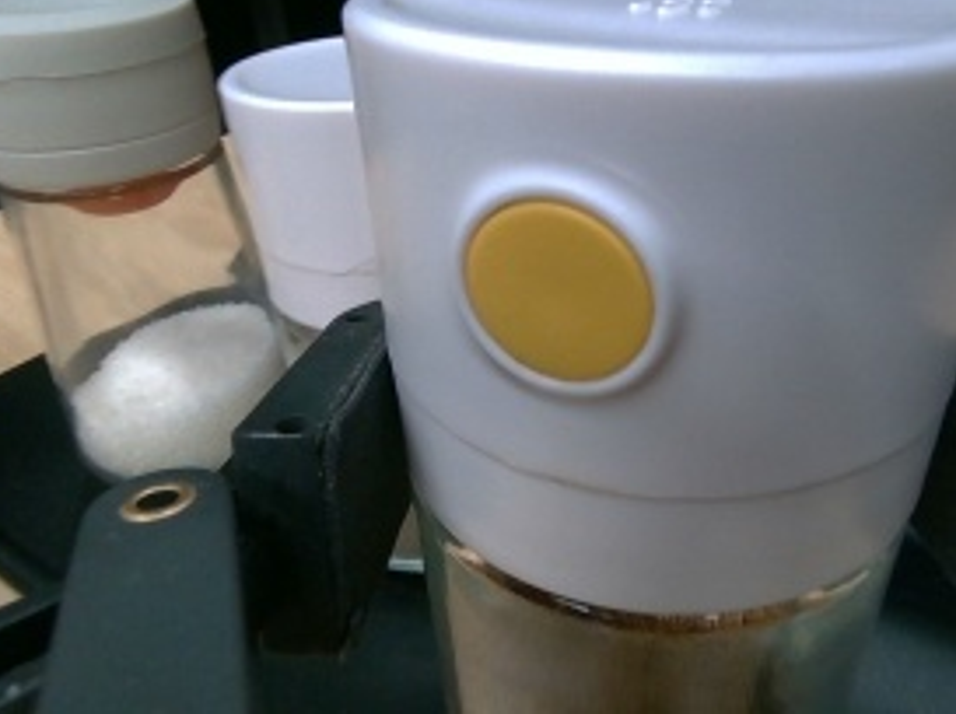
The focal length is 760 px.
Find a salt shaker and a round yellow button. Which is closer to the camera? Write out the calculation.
Salt shaker: pixel (68, 61), depth ≈ 15.9 cm
Round yellow button: pixel (555, 274), depth ≈ 4.5 cm
Depths: 4.5 < 15.9
Closer to the camera: round yellow button
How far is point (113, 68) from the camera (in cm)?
16.4
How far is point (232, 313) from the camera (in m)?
0.212
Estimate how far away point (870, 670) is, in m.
0.177
